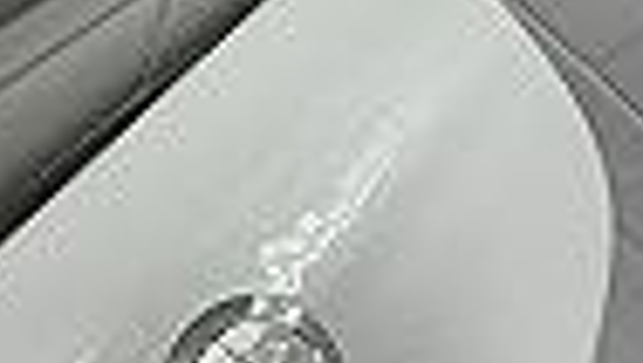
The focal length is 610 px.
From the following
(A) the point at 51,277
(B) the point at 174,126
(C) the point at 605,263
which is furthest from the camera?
(C) the point at 605,263

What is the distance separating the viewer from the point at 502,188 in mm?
252

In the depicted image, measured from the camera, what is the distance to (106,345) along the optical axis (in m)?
0.178

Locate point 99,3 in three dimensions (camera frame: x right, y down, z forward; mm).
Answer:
(-59, -48, 161)

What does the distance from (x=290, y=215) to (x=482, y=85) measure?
0.115m

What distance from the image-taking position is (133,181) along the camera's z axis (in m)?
0.202

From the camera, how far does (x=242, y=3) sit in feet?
0.872

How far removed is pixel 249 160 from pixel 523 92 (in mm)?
137

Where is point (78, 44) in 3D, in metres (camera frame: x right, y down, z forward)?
(-0.068, -0.039, 0.170)

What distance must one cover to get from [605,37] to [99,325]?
11.62 inches

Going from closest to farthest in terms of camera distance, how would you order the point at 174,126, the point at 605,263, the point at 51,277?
the point at 51,277
the point at 174,126
the point at 605,263

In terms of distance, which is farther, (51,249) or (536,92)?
(536,92)

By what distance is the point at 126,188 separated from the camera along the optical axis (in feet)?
0.656

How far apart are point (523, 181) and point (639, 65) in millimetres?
132

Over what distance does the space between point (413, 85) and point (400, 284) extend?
8.8cm

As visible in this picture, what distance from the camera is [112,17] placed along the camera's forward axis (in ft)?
0.567

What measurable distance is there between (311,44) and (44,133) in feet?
0.355

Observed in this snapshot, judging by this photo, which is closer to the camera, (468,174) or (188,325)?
(188,325)

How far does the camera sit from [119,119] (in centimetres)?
24.8

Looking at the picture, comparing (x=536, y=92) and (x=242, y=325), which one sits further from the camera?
(x=536, y=92)

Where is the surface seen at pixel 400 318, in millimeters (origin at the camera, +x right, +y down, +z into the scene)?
(27, 47, 212)

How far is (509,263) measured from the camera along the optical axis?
0.238 meters

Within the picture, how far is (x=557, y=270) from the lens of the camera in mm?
246
